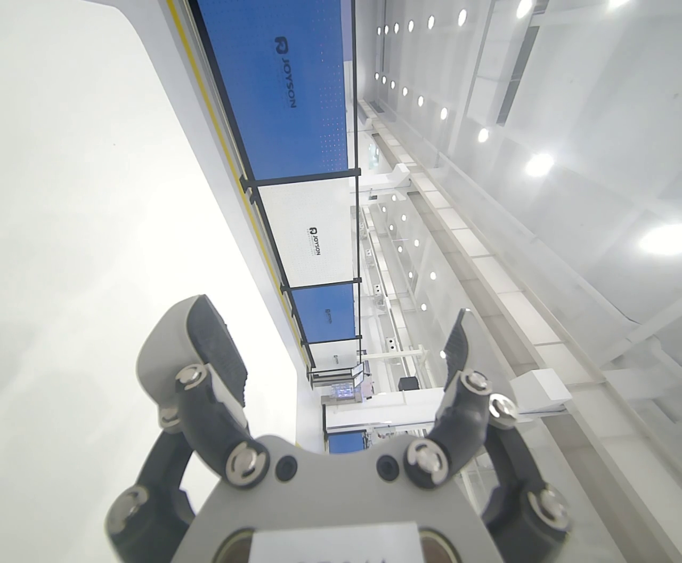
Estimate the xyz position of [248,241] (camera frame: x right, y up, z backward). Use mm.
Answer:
(-826, 516, -2289)

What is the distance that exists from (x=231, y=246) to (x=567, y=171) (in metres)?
4.979

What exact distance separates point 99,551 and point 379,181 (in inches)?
276.07

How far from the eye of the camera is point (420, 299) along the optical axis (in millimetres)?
6506

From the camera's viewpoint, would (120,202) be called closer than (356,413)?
Yes

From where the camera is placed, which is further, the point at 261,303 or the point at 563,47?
the point at 563,47

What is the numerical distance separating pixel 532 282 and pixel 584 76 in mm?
2964

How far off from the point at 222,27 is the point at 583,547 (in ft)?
21.534

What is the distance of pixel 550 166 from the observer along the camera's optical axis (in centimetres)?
367.5

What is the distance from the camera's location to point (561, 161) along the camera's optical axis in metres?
3.509

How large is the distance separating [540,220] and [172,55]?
4.949m

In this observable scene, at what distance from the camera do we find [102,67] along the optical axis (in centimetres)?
22.8

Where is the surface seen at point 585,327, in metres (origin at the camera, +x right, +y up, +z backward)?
(3.526, -0.435, -3.319)

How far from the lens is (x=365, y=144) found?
7.448 m

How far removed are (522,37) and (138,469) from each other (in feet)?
21.973

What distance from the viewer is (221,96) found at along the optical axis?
1.767 m

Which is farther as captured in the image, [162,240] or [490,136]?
[490,136]

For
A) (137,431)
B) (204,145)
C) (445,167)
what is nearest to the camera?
(137,431)

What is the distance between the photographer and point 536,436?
11.983 feet

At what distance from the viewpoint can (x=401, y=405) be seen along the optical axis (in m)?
4.764

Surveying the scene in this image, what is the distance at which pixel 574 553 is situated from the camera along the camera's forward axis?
2.879 m

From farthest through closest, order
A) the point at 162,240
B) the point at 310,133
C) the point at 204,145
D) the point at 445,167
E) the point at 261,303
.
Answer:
the point at 445,167 → the point at 310,133 → the point at 204,145 → the point at 261,303 → the point at 162,240

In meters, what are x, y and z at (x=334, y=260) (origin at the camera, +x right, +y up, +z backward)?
(-0.011, 0.395, -2.718)
